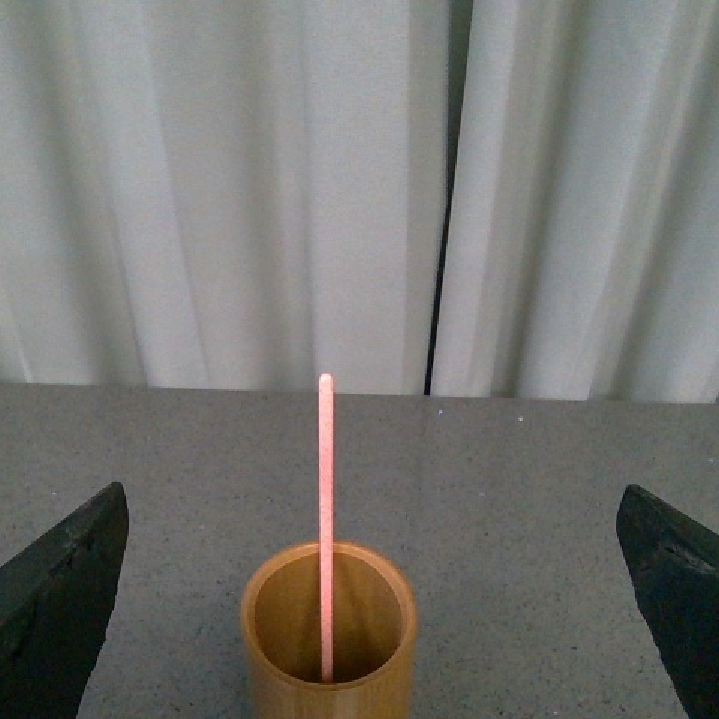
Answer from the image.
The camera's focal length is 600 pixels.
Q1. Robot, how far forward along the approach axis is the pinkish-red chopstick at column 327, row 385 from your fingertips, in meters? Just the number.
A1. 0.173

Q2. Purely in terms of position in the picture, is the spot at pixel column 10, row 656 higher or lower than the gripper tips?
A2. lower

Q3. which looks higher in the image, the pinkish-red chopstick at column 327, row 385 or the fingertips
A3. the pinkish-red chopstick at column 327, row 385

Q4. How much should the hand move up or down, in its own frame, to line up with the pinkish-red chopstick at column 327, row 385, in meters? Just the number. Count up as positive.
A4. -0.084

